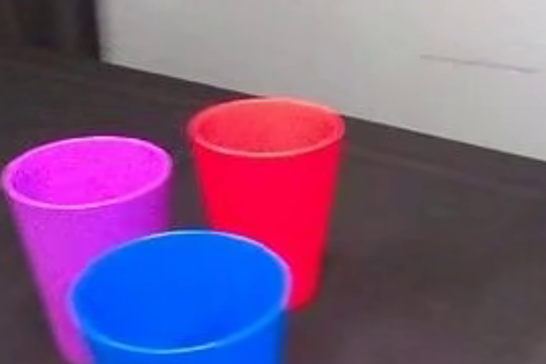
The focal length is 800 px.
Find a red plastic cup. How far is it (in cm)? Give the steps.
Position in the image: (252, 159)
Edge pixels: (201, 186), (329, 208)
Size in the image = √((329 − 201)² + (208 − 186)²) = 130 px
Actual size ≈ 5.5 cm
Distance = focal length × actual size / size in the image = 800 × 5.5 / 130 = 33.8 cm
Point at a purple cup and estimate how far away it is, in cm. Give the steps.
Position in the image: (108, 175)
Edge pixels: (31, 268), (167, 220)
Size in the image = √((167 − 31)² + (268 − 220)²) = 144 px
Actual size ≈ 5.6 cm
Distance = focal length × actual size / size in the image = 800 × 5.6 / 144 = 31.1 cm
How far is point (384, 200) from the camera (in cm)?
45.3
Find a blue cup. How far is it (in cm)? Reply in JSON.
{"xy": [177, 312], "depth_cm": 27.0}
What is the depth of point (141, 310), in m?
0.264
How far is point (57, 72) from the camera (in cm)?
67.0
